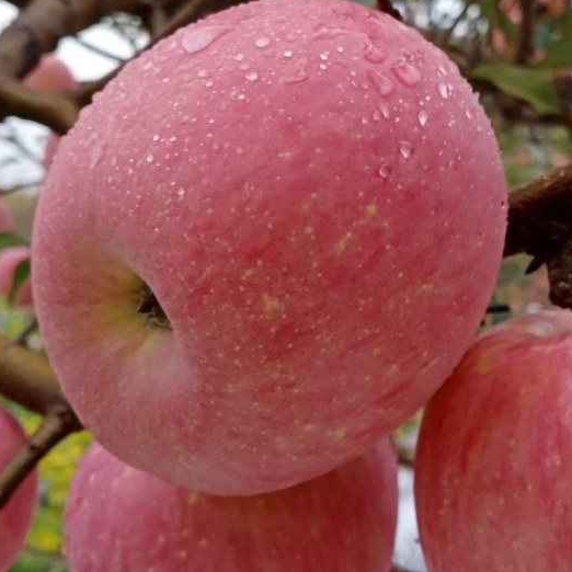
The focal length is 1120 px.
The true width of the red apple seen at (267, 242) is 8.2 cm.
